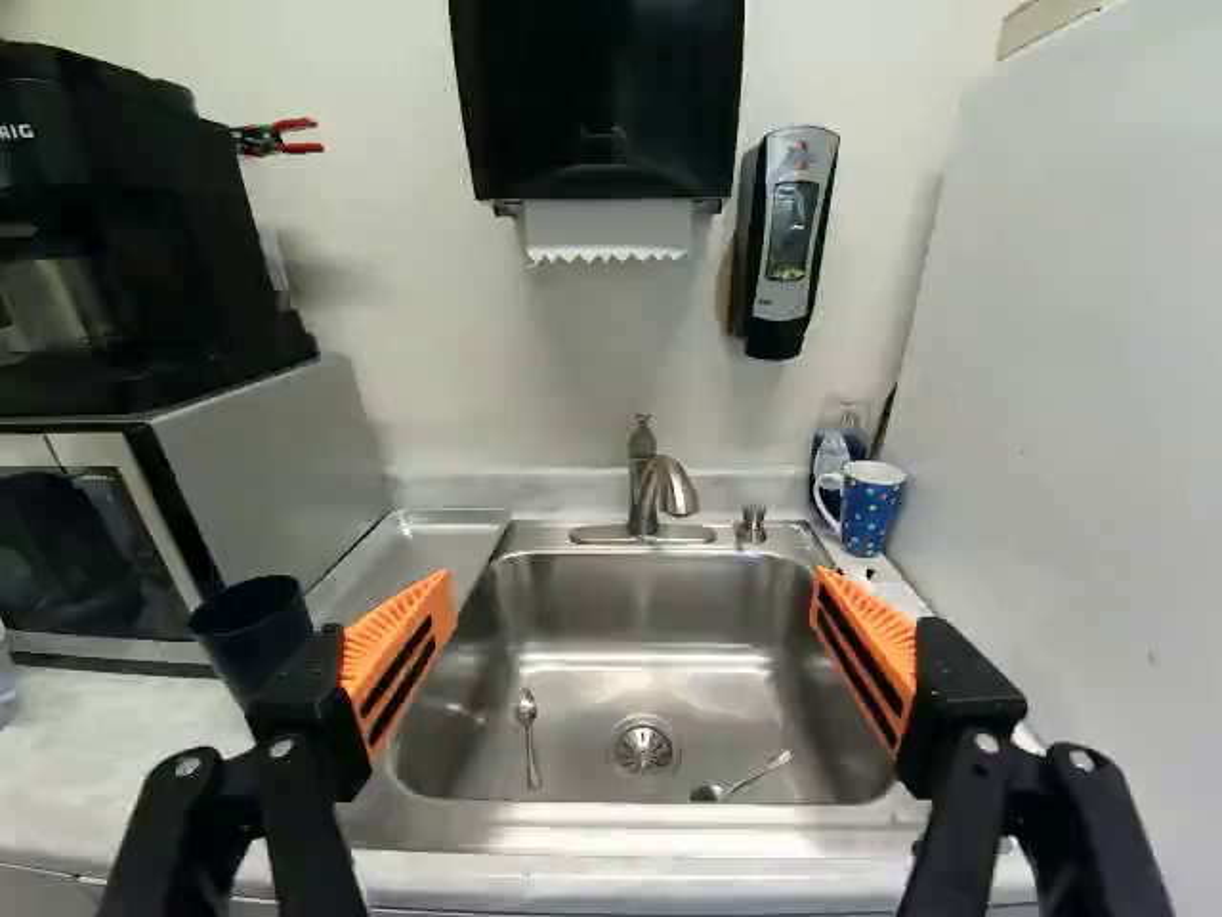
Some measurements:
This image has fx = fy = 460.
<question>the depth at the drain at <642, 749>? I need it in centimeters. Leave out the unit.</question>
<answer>69.5</answer>
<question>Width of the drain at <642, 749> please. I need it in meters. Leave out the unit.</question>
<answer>0.099</answer>
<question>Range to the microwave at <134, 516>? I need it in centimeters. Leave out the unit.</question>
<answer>44.6</answer>
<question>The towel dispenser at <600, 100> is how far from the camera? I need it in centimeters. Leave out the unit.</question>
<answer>46.5</answer>
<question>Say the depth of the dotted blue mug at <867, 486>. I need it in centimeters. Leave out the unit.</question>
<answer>70.0</answer>
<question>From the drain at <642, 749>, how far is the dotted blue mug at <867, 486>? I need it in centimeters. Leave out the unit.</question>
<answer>52.9</answer>
